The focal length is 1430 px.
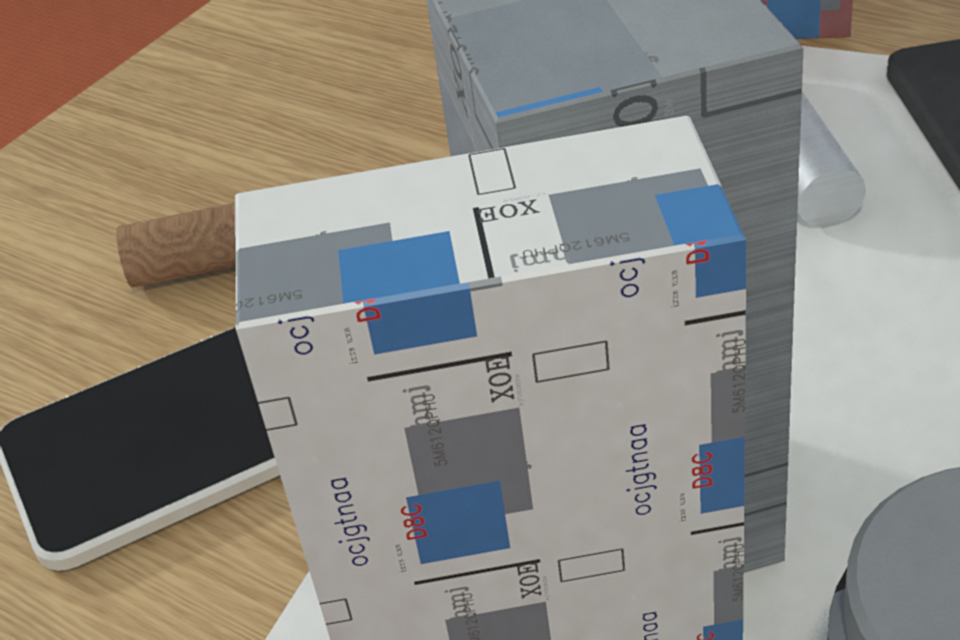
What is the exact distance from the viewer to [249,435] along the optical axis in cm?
49.0

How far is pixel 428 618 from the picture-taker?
0.303 m

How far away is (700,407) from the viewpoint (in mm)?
273

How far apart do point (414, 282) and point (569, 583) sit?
8.7 cm

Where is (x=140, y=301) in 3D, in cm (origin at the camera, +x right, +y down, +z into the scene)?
(-13.5, -0.7, 56.9)

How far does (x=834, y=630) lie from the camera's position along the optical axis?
316mm

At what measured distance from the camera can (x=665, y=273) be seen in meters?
0.251

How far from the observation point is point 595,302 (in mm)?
253

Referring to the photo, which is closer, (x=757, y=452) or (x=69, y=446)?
(x=757, y=452)

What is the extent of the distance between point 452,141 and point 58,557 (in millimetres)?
194

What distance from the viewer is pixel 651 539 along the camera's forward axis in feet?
0.973

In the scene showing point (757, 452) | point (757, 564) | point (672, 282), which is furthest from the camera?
point (757, 564)

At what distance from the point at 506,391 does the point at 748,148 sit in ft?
0.337

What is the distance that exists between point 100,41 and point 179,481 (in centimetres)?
217.2

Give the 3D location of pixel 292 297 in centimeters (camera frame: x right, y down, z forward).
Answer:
(-3.3, -0.4, 25.0)

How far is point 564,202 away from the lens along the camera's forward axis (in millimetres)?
261

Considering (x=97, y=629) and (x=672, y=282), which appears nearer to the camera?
(x=672, y=282)

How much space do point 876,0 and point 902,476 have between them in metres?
0.306

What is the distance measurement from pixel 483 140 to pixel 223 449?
0.198m

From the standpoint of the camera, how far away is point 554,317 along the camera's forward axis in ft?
0.833

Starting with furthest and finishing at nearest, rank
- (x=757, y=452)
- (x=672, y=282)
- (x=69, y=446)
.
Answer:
1. (x=69, y=446)
2. (x=757, y=452)
3. (x=672, y=282)

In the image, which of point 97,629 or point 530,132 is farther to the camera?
point 97,629

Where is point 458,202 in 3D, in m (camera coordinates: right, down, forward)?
(-0.004, -0.022, 0.265)
